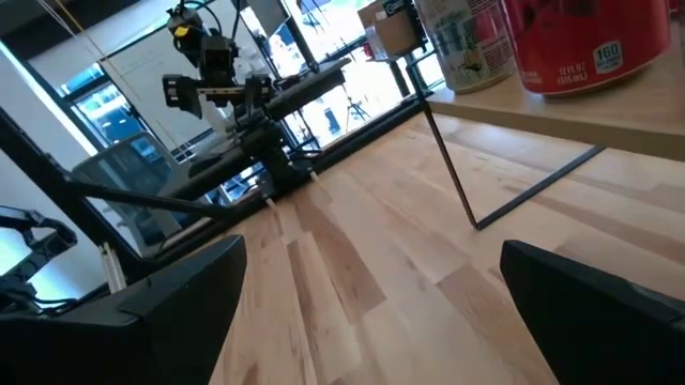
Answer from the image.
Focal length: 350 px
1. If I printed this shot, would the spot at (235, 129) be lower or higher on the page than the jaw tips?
higher
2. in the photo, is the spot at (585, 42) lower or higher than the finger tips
higher
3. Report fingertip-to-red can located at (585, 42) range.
14.5 centimetres
